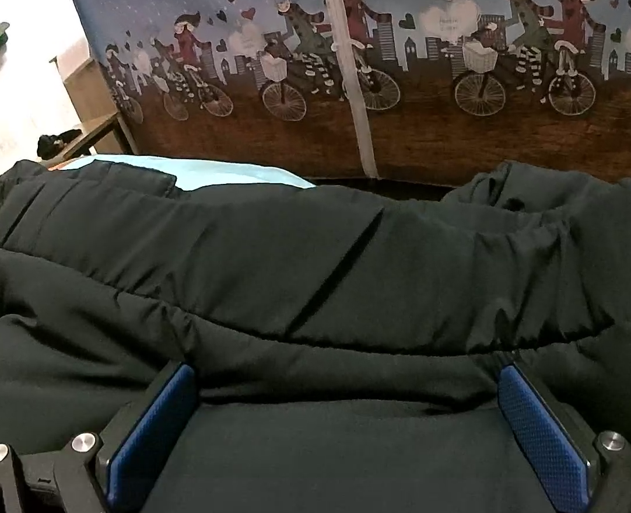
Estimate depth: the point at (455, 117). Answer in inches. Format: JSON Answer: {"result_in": 22.6}
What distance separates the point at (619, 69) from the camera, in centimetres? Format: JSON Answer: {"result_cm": 37.9}
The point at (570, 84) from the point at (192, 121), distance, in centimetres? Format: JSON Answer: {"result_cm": 83.8}
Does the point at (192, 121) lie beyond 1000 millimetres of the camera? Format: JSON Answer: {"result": false}
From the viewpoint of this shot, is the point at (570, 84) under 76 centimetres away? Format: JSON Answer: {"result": true}
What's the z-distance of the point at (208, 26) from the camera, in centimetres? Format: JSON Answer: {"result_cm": 59.3}
